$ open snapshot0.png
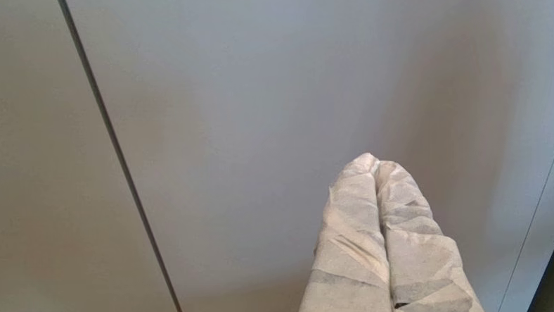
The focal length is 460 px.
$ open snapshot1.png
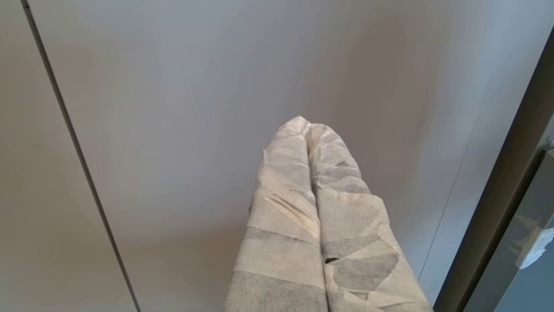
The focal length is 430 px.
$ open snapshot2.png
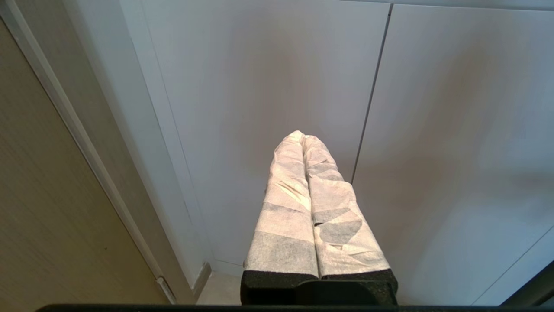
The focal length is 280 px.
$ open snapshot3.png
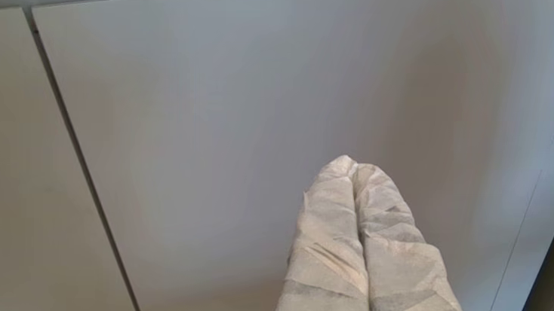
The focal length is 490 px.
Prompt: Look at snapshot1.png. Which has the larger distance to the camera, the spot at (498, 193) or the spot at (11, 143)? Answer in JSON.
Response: {"estimate": "spot at (498, 193)"}

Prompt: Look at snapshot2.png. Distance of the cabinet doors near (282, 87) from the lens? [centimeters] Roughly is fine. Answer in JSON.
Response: {"estimate_cm": 54}

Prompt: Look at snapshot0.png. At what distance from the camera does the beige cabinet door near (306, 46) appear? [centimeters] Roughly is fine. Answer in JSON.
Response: {"estimate_cm": 35}

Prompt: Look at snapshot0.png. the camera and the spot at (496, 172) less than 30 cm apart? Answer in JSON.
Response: {"estimate": false}

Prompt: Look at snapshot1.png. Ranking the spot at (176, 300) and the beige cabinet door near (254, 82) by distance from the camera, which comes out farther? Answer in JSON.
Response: {"estimate": "spot at (176, 300)"}

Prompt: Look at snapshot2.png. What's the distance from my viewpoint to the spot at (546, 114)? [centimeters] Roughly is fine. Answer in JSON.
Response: {"estimate_cm": 49}

